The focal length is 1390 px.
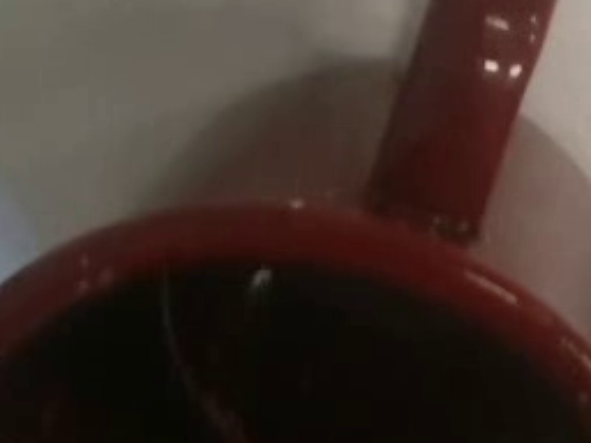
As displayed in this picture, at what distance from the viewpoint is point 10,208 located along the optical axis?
24.8 centimetres

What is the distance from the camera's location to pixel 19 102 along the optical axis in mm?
241

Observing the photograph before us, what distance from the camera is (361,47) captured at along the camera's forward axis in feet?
0.745

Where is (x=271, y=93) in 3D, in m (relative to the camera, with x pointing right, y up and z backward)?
(-0.004, 0.021, -0.232)

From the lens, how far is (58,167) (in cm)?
24.4

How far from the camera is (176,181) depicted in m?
0.241

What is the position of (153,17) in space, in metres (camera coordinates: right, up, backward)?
(-0.023, 0.033, -0.232)

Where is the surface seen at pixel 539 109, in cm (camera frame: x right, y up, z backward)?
(3.9, 1.8, -22.5)

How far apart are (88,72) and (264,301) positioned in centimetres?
4.8

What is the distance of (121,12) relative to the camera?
0.232m

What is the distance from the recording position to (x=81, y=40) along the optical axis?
0.235 m

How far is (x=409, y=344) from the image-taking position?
23.0cm

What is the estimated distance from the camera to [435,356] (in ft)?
0.754
